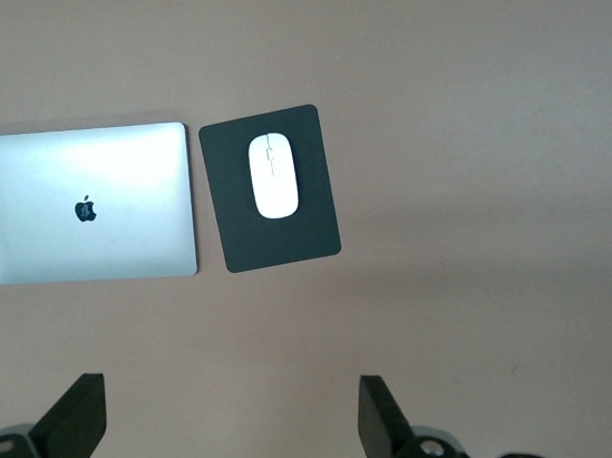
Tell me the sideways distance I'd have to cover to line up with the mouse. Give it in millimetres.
right 29 mm
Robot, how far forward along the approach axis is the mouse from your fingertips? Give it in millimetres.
420 mm
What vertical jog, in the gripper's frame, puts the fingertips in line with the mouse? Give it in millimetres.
up 98 mm
